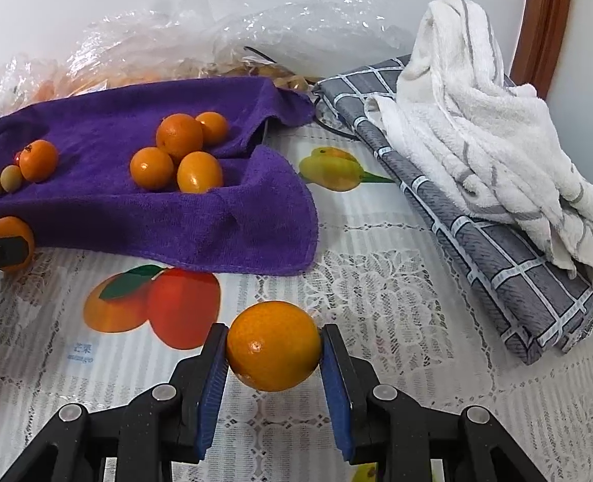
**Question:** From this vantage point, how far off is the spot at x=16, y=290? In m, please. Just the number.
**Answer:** 0.151

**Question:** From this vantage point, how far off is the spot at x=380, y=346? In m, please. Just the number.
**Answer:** 0.150

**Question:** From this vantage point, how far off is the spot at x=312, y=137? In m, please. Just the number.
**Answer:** 0.288

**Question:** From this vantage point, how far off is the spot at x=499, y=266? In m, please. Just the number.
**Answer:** 0.156

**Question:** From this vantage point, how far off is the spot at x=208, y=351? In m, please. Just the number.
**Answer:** 0.096

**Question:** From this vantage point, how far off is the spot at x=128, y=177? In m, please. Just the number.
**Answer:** 0.226

